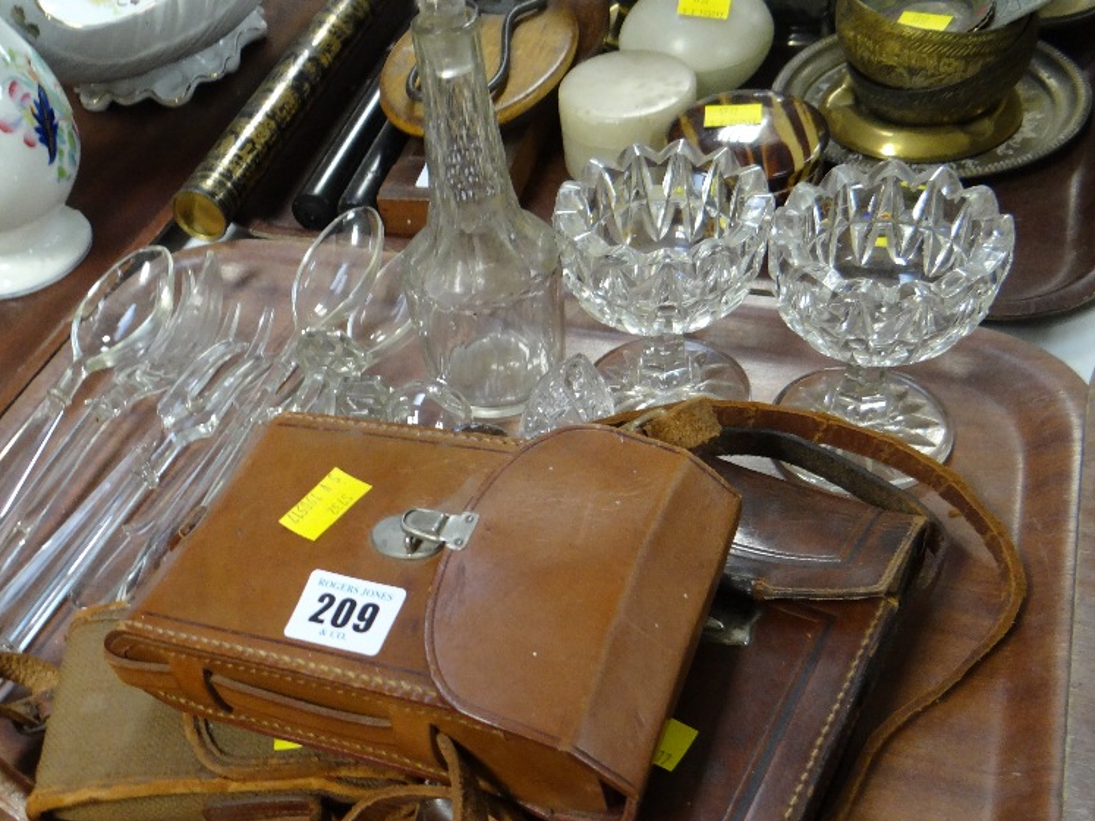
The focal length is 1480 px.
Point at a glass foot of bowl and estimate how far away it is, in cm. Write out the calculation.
Pixel: (877, 415)
Endpoints: (780, 393), (955, 436)
Size in the image = √((955 − 780)² + (436 − 393)²) = 180 px
Physical size ≈ 7.0 cm
Depth = focal length × physical size / size in the image = 1480 × 7.0 / 180 = 57.6 cm
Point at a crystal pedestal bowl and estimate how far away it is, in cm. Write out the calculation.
Pixel: (886, 286)
Endpoints: (865, 427), (903, 163)
Size in the image = √((903 − 865)² + (427 − 163)²) = 267 px
Physical size ≈ 10.4 cm
Depth = focal length × physical size / size in the image = 1480 × 10.4 / 267 = 57.6 cm
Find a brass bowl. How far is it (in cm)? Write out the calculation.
Pixel: (949, 94)
Endpoints: (864, 109), (1031, 63)
Size in the image = √((1031 − 864)² + (109 − 63)²) = 173 px
Physical size ≈ 7.7 cm
Depth = focal length × physical size / size in the image = 1480 × 7.7 / 173 = 65.9 cm
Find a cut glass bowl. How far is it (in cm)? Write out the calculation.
Pixel: (666, 261)
Endpoints: (666, 147), (666, 402)
Size in the image = 402 − 147 = 255 px
Physical size ≈ 10.4 cm
Depth = focal length × physical size / size in the image = 1480 × 10.4 / 255 = 60.4 cm
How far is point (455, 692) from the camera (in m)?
0.423
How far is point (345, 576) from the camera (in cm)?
45.3
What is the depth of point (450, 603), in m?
0.436
